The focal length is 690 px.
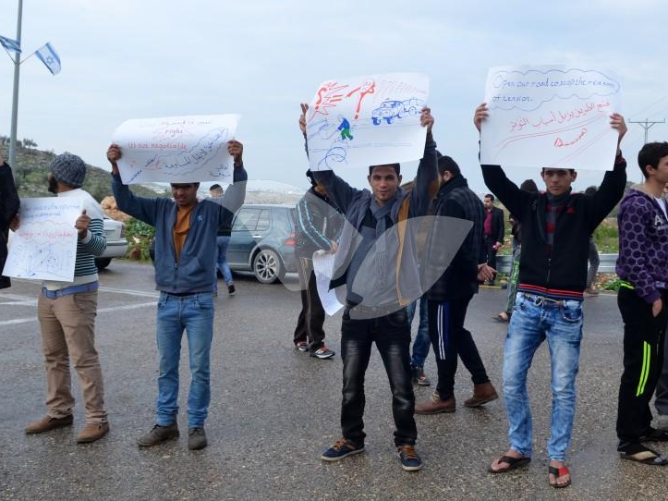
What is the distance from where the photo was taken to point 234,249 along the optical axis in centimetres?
1347

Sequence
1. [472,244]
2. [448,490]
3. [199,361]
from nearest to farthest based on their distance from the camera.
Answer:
[448,490], [199,361], [472,244]

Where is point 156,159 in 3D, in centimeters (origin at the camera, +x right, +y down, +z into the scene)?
(-117, -60, 458)

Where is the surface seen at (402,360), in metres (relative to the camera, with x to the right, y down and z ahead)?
(0.42, 0.68, 4.28)

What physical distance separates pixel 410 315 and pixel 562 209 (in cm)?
175

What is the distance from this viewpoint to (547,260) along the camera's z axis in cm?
411

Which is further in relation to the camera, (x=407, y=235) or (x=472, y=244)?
(x=472, y=244)

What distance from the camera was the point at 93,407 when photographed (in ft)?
15.5

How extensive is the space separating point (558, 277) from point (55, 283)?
3306 mm

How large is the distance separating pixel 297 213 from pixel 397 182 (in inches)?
66.0

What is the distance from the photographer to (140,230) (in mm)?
19323

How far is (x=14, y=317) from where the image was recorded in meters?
8.96

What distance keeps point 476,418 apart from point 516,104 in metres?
2.40

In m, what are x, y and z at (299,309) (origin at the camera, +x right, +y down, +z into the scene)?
(-0.50, 0.85, 10.09)

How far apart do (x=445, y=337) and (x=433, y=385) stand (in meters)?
0.88

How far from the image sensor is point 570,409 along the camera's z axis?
4.07 m

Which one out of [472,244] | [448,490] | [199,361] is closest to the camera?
[448,490]

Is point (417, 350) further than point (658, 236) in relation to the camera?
Yes

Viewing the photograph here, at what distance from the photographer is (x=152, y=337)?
7926mm

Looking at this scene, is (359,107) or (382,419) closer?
(359,107)

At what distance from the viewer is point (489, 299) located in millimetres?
11409

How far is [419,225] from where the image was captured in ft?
14.1

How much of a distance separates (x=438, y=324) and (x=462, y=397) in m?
0.76
